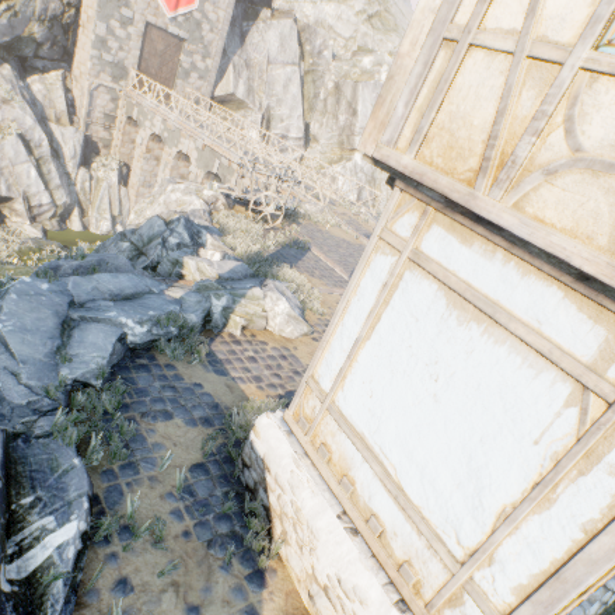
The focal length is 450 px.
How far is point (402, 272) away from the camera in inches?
160

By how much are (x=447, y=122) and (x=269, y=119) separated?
1449 inches

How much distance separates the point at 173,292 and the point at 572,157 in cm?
704

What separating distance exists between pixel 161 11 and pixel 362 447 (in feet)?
109

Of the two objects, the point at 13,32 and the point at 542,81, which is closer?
the point at 542,81

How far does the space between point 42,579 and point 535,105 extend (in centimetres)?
514

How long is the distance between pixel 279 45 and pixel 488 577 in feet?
133

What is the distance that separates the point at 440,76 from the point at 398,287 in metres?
1.69

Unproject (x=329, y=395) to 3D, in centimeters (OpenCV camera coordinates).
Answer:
(23, 94, 466)

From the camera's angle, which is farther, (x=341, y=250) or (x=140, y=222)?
(x=341, y=250)

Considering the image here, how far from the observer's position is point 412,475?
3.82m

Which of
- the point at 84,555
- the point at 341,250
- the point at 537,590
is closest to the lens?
the point at 537,590

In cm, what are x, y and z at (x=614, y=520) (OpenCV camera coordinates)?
(183, 128, 263)

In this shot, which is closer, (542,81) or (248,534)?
(542,81)

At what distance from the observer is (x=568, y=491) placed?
9.42 ft

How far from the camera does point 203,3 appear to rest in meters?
30.8

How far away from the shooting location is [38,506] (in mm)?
3962

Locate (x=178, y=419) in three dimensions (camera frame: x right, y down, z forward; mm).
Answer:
(-1764, 1547, 5979)

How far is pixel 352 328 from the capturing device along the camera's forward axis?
452 centimetres

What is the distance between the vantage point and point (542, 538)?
9.71 feet

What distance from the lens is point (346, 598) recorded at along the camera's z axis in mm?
3940

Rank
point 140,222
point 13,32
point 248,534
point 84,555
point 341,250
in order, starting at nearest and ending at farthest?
point 84,555 → point 248,534 → point 140,222 → point 341,250 → point 13,32

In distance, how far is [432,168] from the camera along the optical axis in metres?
3.67
